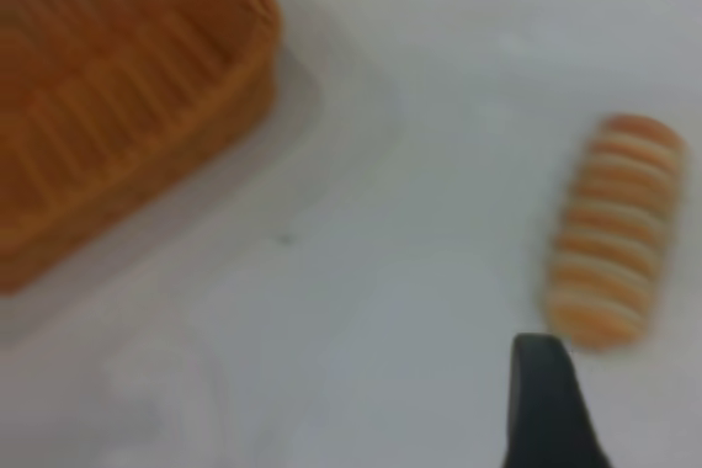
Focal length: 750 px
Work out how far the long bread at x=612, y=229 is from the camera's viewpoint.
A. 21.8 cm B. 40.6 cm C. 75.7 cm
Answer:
B.
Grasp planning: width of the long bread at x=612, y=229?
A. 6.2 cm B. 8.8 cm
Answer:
A.
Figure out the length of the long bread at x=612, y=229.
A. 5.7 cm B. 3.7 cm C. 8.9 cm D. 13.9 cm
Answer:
D.
